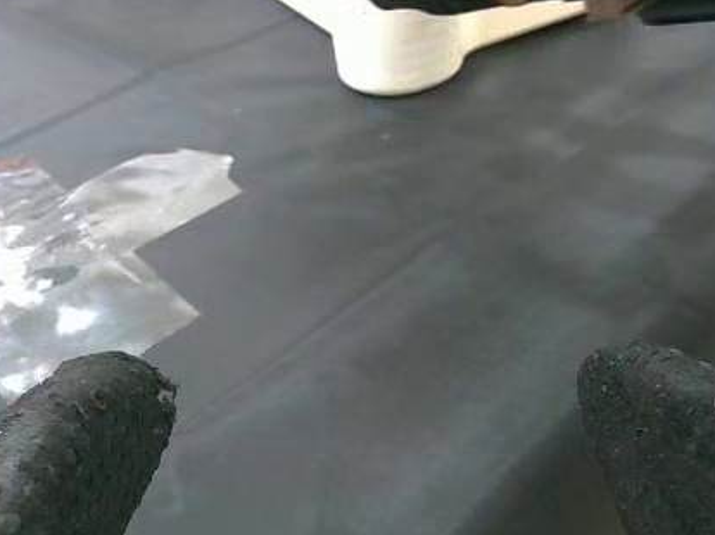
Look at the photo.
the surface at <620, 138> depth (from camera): 10.4 inches
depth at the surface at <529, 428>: 6.8 inches
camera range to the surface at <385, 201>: 9.9 inches
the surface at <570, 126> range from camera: 10.9 inches
